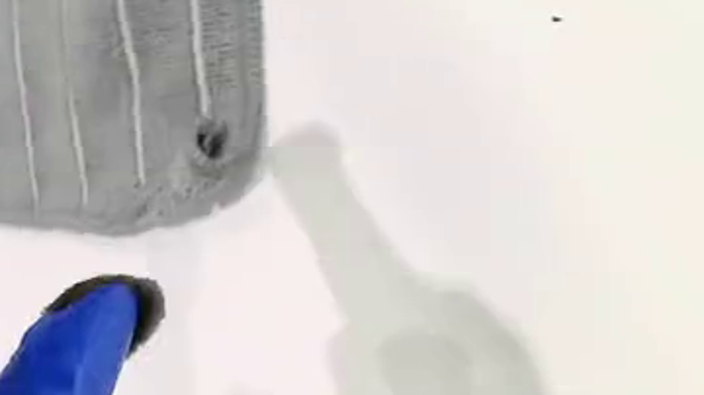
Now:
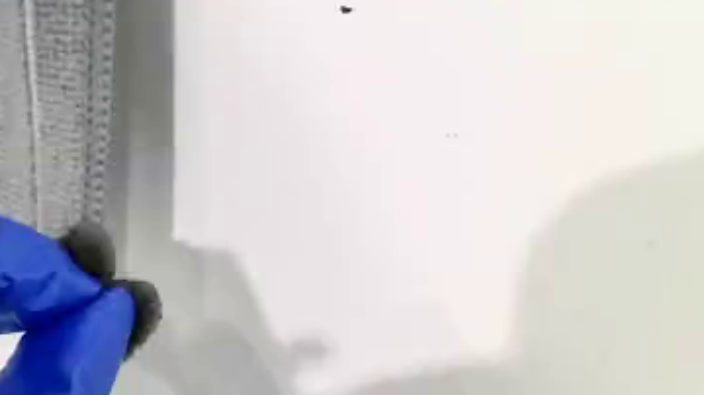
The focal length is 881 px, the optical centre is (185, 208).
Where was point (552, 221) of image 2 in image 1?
out of view
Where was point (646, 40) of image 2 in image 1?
out of view
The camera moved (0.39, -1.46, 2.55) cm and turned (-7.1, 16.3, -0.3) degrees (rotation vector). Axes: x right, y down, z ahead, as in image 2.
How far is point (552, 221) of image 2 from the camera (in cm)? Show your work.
In image 1: out of view, so can't triangulate
Depth by eye ≈ 14.0 cm
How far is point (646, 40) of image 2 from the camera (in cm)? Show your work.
In image 1: out of view, so can't triangulate
Depth by eye ≈ 12.7 cm
